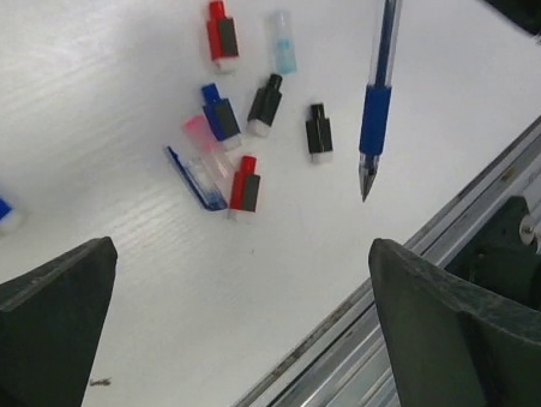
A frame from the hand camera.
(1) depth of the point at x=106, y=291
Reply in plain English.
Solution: The point at x=106, y=291 sits 0.143 m from the camera.
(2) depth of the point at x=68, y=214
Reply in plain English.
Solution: The point at x=68, y=214 sits 0.235 m from the camera.
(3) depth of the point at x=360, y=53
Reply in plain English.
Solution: The point at x=360, y=53 sits 0.343 m from the camera.
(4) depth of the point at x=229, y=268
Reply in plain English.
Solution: The point at x=229, y=268 sits 0.292 m from the camera.
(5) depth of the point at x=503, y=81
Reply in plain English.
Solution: The point at x=503, y=81 sits 0.455 m from the camera.
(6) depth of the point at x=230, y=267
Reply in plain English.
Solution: The point at x=230, y=267 sits 0.293 m from the camera.
